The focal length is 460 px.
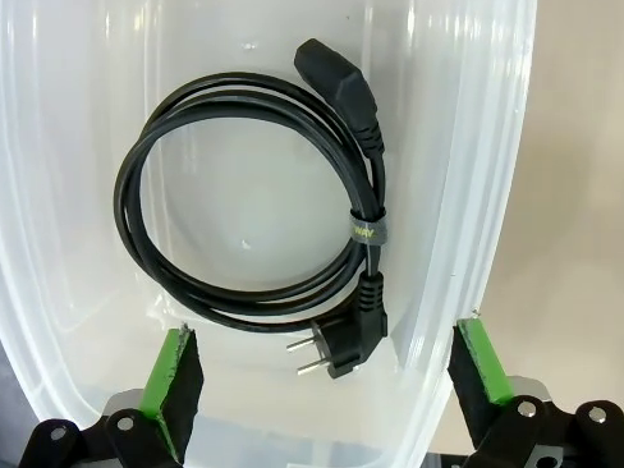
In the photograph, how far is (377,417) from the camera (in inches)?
13.44

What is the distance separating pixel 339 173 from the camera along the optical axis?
0.21m

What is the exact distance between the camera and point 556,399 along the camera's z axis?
0.31 m

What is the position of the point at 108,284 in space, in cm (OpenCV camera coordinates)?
(-12.8, 3.2, 27.2)

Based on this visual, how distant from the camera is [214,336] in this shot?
1.008ft

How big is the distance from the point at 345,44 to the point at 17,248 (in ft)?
0.63

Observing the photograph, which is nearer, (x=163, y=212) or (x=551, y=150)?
(x=551, y=150)

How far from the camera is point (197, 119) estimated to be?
21.8cm

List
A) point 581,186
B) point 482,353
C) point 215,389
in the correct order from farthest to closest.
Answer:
point 215,389, point 581,186, point 482,353

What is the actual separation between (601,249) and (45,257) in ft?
1.07

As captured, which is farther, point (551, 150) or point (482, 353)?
point (551, 150)

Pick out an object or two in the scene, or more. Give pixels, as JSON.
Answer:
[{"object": "clear plastic bin", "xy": [481, 136]}]

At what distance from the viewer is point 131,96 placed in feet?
0.79

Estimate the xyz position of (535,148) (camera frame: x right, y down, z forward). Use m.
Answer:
(0.124, -0.047, 0.234)

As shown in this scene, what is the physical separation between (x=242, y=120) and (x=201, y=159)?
0.03 meters

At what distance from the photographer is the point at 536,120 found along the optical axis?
227 mm

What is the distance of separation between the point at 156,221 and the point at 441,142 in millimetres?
176

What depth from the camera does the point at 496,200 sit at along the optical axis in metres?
0.14
